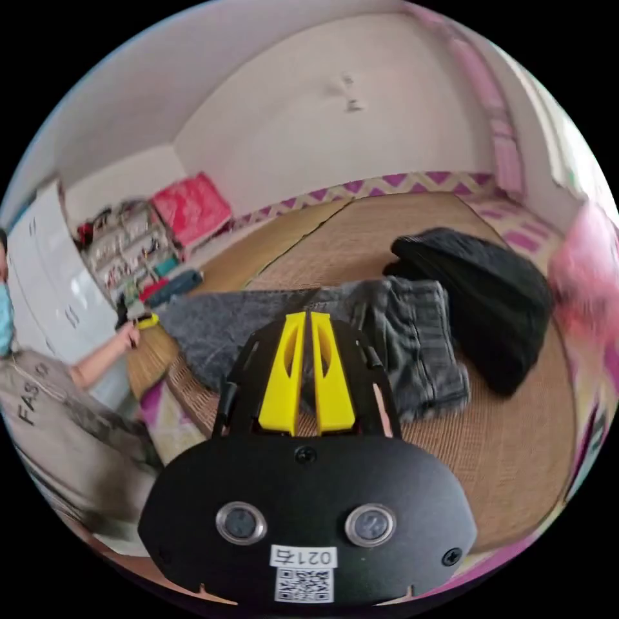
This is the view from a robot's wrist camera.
How far does pixel [435, 277] lie from the point of view of this shot, in cm?

Somewhere near 33.2cm.

i need the depth for pixel [305, 212]
Answer in cm.

The depth is 177.3cm.

Distance from camera to pixel [241, 234]: does it exceed 130cm?

yep

Determine whether pixel [394, 270] is positioned at a distance of less than 30cm from the camera.

nope

Where along the depth axis is pixel [153, 370], counting from the camera, in cm?

48.2cm.

